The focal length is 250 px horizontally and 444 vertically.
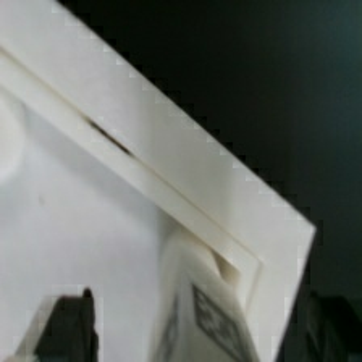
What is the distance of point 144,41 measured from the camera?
140 mm

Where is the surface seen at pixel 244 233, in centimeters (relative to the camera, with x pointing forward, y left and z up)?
(12.5, -3.0, -1.5)

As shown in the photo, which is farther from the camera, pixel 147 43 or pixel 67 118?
pixel 147 43

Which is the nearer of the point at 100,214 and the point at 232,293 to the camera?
the point at 232,293

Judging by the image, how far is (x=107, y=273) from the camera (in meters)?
0.147

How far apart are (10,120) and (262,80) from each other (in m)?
0.137

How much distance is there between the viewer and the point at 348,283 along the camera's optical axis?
0.531ft

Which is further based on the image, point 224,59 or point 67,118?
point 224,59

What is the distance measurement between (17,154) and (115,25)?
0.065m

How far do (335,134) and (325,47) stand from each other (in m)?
0.030

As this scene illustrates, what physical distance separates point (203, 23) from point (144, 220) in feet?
0.231

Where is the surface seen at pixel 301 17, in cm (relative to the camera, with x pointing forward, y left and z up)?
(14.6, -6.7, 5.2)

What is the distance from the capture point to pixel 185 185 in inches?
4.75

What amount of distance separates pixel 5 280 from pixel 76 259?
0.130ft

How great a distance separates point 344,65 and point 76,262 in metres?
0.168

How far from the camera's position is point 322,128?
0.152 m

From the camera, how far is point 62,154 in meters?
0.139

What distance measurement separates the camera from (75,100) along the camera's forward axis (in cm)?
11.4

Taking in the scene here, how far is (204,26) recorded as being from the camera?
14.2 centimetres

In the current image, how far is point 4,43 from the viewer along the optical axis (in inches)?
4.32

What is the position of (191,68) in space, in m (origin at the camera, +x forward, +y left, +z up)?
(0.143, -0.004, 0.035)
